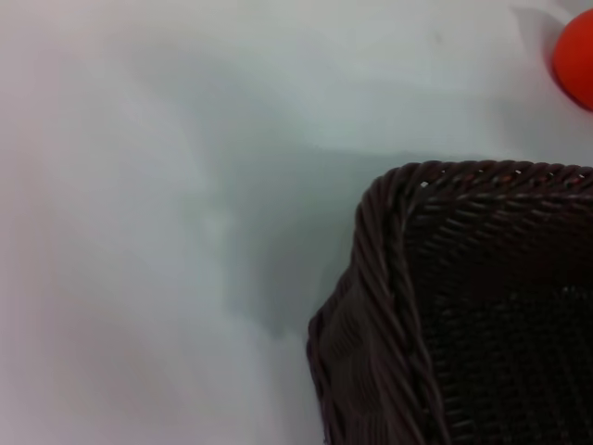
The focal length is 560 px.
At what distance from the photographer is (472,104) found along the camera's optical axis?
346 millimetres

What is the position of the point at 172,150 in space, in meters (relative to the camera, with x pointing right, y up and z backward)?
(-0.055, 0.035, -0.263)

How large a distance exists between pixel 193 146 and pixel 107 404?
12.0cm

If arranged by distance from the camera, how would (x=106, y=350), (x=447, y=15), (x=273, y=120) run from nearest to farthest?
(x=106, y=350)
(x=273, y=120)
(x=447, y=15)

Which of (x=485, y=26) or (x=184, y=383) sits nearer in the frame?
(x=184, y=383)

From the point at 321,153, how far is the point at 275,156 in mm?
25

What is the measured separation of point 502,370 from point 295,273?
0.341 ft

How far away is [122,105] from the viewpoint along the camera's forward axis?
26.2 centimetres

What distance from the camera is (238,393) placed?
0.754 ft

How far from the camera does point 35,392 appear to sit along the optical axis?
0.671 feet

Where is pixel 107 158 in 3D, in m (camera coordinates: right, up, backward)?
(-0.080, 0.029, -0.249)

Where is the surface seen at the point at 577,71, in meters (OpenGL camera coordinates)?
(0.176, 0.094, -0.349)

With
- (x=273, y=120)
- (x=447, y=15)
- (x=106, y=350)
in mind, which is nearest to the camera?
(x=106, y=350)

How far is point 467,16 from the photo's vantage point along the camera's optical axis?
379mm

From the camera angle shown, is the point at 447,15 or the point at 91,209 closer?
the point at 91,209

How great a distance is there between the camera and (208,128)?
27.4 cm

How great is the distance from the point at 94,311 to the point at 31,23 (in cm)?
13.8

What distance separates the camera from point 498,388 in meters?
0.254

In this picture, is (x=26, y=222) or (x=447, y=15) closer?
(x=26, y=222)

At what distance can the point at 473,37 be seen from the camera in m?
0.373

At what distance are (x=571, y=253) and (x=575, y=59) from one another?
5.97 inches

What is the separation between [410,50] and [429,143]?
0.065 m

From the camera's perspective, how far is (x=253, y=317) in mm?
244
